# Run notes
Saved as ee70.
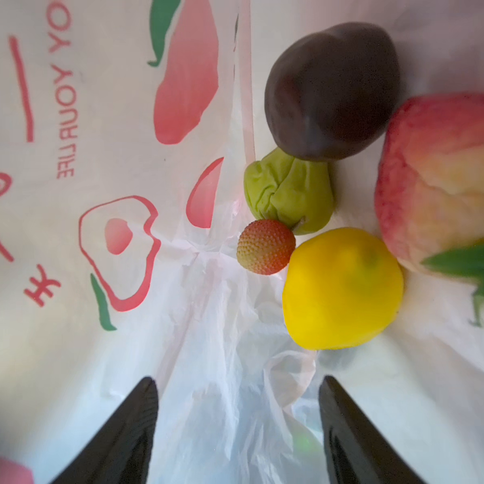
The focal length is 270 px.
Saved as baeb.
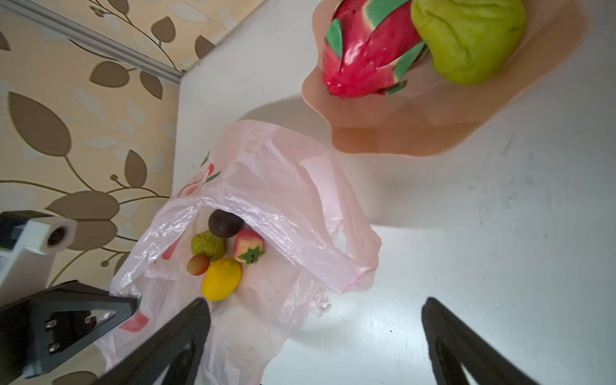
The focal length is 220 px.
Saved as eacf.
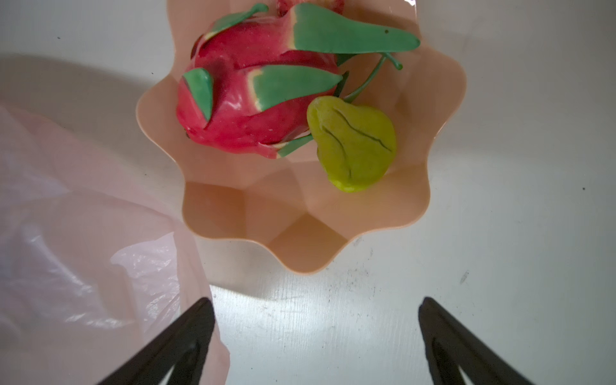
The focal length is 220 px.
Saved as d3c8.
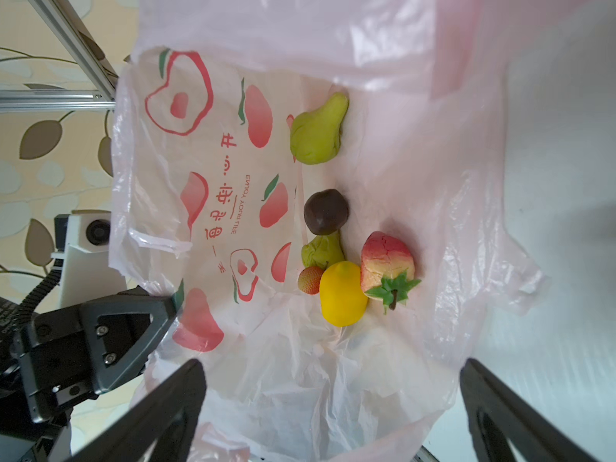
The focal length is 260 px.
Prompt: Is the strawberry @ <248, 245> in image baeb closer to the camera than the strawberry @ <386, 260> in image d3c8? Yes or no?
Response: no

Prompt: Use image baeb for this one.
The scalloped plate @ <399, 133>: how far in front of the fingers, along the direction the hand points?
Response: approx. 17 centimetres

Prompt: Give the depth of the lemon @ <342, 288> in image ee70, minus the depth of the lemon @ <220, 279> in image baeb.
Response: -26 centimetres

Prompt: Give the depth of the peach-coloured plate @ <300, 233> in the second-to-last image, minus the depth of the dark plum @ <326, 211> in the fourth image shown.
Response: -14 centimetres

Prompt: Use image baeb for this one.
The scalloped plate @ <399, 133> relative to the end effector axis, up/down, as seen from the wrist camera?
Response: 3 centimetres up

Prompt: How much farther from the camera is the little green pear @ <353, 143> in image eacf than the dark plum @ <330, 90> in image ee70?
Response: 4 centimetres

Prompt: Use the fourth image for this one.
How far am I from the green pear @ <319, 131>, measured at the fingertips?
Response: approx. 28 centimetres

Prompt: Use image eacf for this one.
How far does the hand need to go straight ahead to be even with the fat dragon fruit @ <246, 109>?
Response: approx. 8 centimetres

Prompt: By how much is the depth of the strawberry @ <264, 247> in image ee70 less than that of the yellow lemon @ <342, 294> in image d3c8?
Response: 15 centimetres

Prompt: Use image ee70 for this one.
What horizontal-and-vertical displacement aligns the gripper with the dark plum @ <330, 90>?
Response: 4 centimetres right, 9 centimetres up

